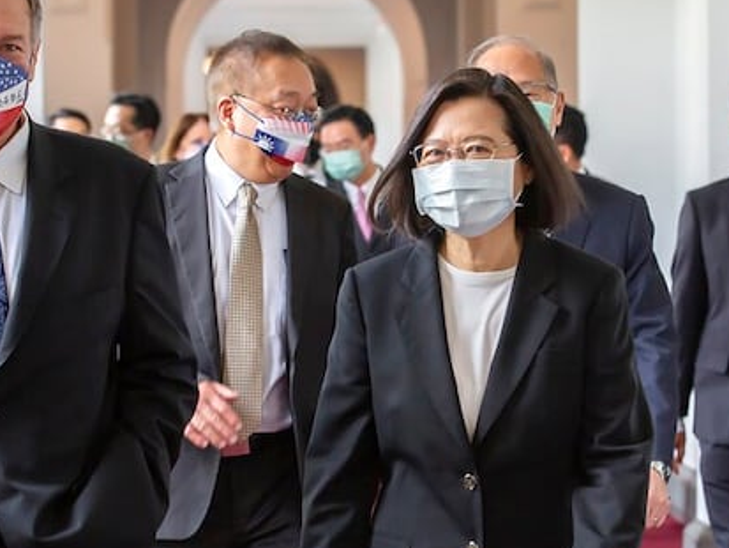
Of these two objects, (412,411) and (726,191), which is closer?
(412,411)

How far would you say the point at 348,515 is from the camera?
135 inches

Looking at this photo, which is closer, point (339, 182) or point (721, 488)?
point (721, 488)

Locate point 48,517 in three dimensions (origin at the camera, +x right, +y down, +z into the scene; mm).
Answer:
(-506, 389, 3292)

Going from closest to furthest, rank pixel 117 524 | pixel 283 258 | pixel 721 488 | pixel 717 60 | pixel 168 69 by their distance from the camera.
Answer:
pixel 117 524
pixel 283 258
pixel 721 488
pixel 717 60
pixel 168 69

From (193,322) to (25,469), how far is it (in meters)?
1.41

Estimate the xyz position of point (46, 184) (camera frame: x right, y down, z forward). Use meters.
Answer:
(-0.52, -0.15, 3.39)

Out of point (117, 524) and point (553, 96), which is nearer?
point (117, 524)

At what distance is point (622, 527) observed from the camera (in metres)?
3.37

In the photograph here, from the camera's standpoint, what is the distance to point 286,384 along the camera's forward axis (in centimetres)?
469

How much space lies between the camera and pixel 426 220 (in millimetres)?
3684

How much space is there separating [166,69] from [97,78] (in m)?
6.74

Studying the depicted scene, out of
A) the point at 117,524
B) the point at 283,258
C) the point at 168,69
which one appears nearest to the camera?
the point at 117,524

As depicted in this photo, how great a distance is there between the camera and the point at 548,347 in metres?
3.42

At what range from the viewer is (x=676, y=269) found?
653 cm

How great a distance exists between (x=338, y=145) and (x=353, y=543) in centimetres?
627

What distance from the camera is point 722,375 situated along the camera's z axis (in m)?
6.26

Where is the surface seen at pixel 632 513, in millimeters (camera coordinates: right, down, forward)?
(441, 393, 3382)

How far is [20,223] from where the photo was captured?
134 inches

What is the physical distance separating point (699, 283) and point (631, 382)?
9.94ft

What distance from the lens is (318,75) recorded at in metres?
5.77

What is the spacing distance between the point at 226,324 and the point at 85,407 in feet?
4.42

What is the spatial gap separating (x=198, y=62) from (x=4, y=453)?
106 feet
